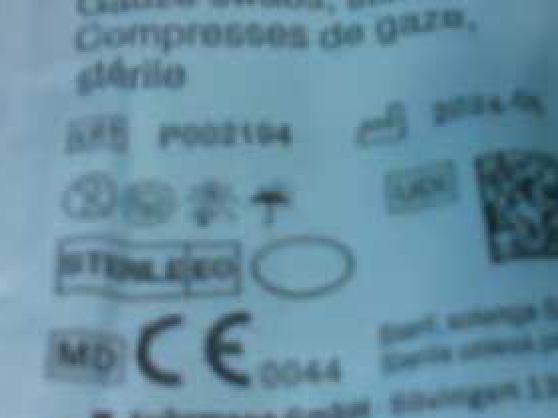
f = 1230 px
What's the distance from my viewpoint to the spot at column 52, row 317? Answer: Roughly 8.5 cm.
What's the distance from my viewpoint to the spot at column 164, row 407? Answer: Roughly 8.1 cm.
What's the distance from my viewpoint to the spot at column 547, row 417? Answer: Roughly 7.9 cm.
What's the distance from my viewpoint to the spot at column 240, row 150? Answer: Roughly 9.2 cm.
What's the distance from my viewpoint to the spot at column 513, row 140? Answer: Roughly 8.9 cm.
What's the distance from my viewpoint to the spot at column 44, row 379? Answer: Roughly 8.2 cm.
